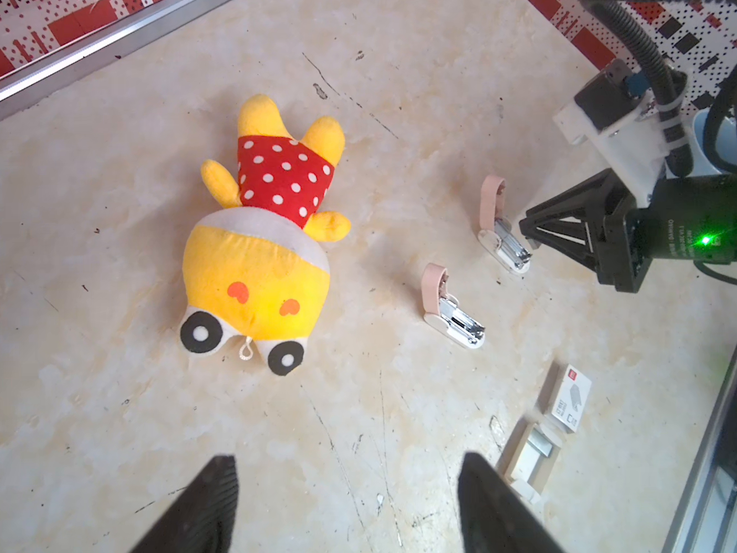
### Which side of the gripper, from the camera's view, would an incorrect description put the box sleeve at [571, 398] on, right or left?
A: right
B: left
B

### Scanning the photo bottom row first and moving up, which gets encountered later, the plush toy at [261, 257] or the spare strip at [541, 441]?
A: the spare strip
B: the plush toy
B

### After rotating the photo 90 degrees clockwise, is the plush toy at [261, 257] higher or lower than the box sleeve at [571, 398]?
A: higher
B: lower
A

### Using clock directions with 12 straight ahead, is the spare strip at [541, 441] nearer 9 o'clock or 3 o'clock for someone behind the camera facing the same way?
A: 9 o'clock
B: 3 o'clock
B

### If the spare strip at [541, 441] were pushed sideways toward the image's nearest edge, would it go left or right?
A: right
B: left
A

